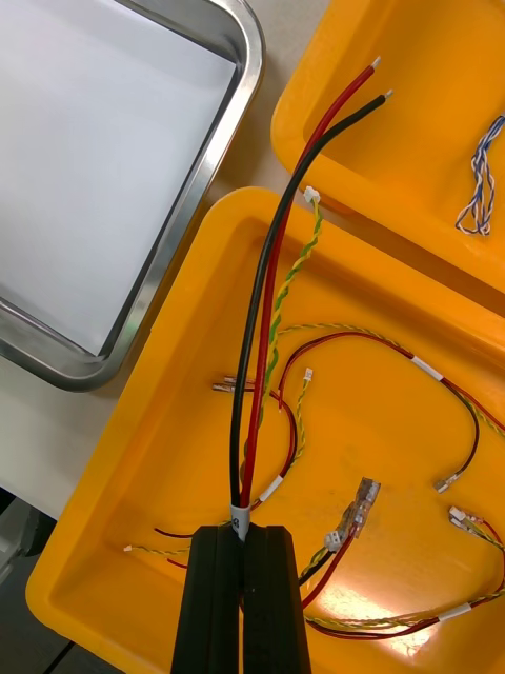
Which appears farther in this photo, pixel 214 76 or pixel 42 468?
pixel 42 468

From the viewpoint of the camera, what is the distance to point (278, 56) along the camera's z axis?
0.832 feet

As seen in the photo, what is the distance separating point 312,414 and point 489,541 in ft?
0.493

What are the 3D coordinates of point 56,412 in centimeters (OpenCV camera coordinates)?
(-14.4, 5.8, 31.9)

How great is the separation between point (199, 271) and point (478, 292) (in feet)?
0.462

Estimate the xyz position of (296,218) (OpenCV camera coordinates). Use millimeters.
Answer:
(26, -58, 204)

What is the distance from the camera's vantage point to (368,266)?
204mm

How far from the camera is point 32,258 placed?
0.293 metres

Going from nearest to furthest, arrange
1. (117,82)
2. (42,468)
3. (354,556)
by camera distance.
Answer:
(117,82)
(354,556)
(42,468)

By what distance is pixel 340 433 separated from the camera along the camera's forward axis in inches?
11.29

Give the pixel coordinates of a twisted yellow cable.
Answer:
(284, 289)

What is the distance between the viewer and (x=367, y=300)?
268mm

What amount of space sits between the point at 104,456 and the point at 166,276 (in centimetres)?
11.3

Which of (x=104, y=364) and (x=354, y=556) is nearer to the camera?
(x=104, y=364)

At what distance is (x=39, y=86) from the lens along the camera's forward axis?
27.1 cm

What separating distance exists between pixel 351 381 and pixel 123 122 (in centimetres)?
22.7

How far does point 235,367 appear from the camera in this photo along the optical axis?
11.33 inches

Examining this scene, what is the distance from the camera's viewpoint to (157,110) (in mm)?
264
